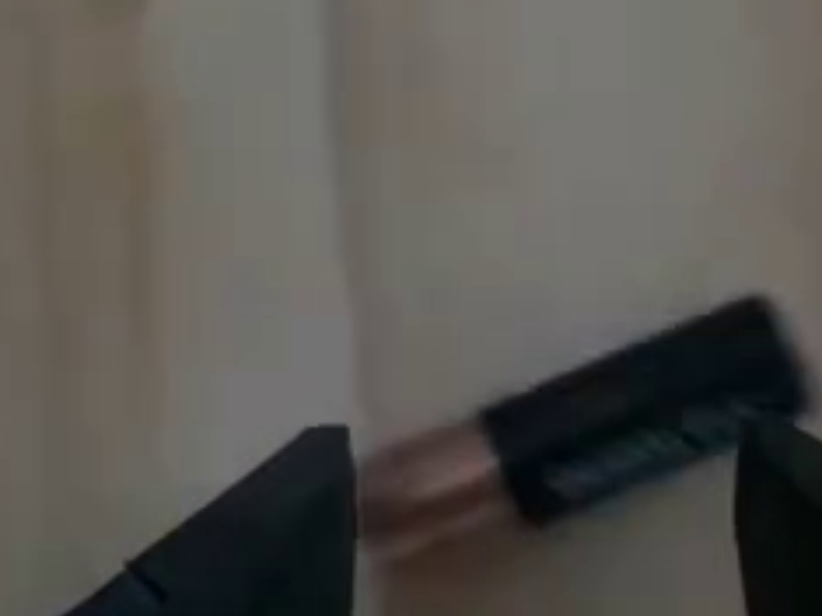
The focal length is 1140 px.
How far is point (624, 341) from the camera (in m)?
0.129
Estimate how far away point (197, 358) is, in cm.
13.6
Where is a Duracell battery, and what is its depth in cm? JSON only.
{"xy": [655, 407], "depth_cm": 12.1}
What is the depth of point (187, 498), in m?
0.133
